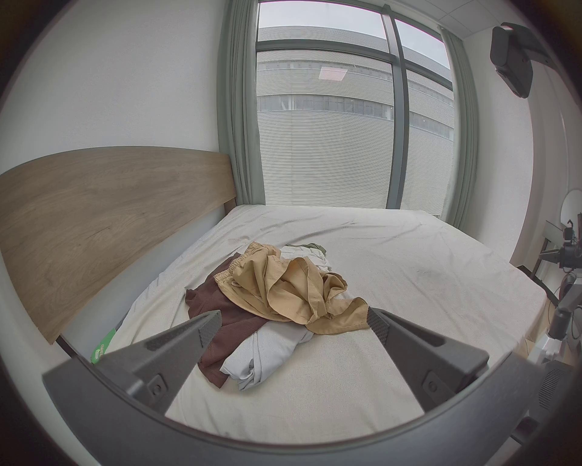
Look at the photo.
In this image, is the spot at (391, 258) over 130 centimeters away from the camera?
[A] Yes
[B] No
[B] No
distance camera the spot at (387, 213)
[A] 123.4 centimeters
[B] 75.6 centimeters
[A] 123.4 centimeters
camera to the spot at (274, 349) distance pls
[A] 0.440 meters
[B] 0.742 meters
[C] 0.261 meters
[C] 0.261 meters
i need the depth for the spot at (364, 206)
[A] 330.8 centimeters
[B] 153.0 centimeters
[B] 153.0 centimeters
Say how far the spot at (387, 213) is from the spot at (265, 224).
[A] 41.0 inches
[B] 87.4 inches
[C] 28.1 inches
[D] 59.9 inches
[A] 41.0 inches
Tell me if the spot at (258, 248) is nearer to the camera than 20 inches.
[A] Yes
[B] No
[A] Yes
